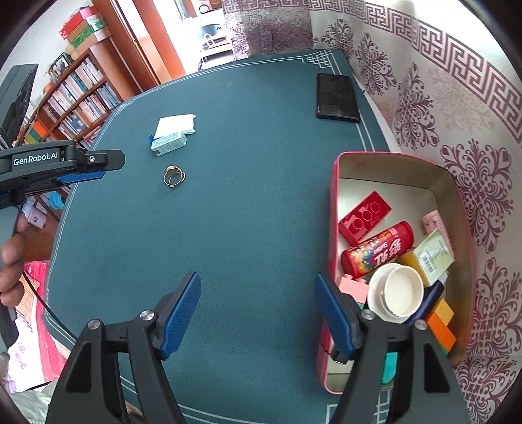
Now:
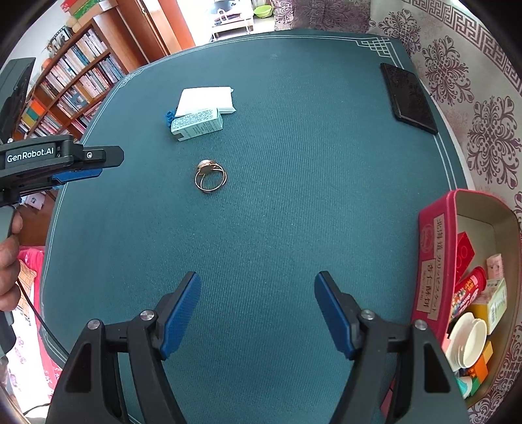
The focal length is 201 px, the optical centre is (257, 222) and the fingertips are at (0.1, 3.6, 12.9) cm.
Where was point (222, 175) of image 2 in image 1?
[182, 175]
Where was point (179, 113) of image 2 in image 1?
[156, 136]
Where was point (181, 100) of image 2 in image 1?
[158, 126]
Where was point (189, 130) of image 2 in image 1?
[163, 147]
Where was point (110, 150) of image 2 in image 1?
[111, 154]
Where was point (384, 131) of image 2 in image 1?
[306, 130]
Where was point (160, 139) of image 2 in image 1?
[144, 155]
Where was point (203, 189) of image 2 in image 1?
[169, 185]
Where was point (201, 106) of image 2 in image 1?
[171, 130]
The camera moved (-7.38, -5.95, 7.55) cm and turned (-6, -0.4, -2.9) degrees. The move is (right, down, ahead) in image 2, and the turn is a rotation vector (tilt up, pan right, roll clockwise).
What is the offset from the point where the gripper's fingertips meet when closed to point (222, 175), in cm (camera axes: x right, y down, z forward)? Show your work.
Match in image 1: (182, 175)
Lens distortion: too large to triangulate
Depth by eye ≈ 21.4 cm
Right of the camera ≈ -3.8 cm
Down from the camera ≈ -5.2 cm
From the fingertips = (right, down, depth) − fingertips = (-3.8, -5.2, 21.4) − (0.1, 3.6, 12.9) = (-3.9, -8.8, 8.5) cm
Between the fingers? no
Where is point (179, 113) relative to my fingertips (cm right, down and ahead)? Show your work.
Match in image 1: (156, 136)
Lens distortion: too large to triangulate
Depth by eye ≈ 21.8 cm
Right of the camera ≈ -10.2 cm
Down from the camera ≈ -14.2 cm
From the fingertips = (right, down, depth) − fingertips = (-10.2, -14.2, 21.8) − (0.1, 3.6, 12.9) = (-10.3, -17.8, 8.9) cm
Between the fingers? no
